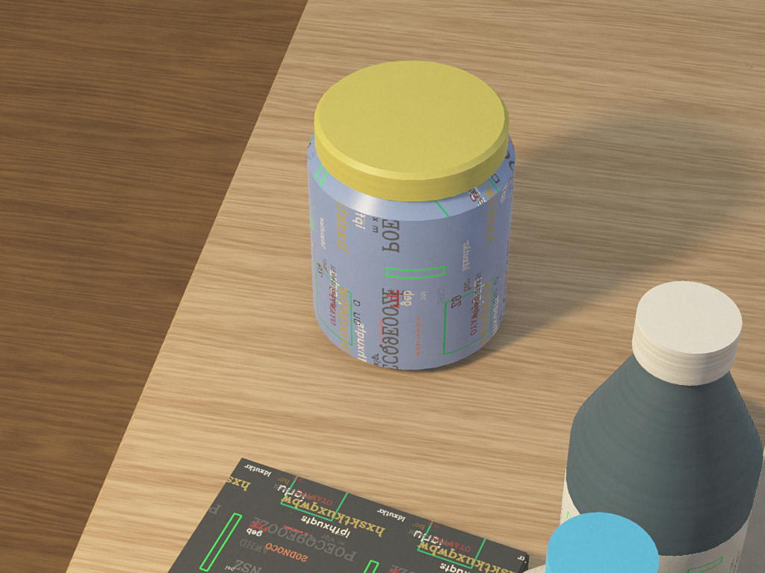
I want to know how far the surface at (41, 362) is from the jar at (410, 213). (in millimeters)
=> 1215 mm
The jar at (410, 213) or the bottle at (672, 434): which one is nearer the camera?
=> The bottle
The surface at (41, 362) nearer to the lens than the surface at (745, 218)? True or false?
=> False
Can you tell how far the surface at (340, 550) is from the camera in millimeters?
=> 598 mm
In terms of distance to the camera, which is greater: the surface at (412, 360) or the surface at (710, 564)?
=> The surface at (412, 360)
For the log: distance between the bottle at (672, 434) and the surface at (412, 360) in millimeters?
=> 229 mm
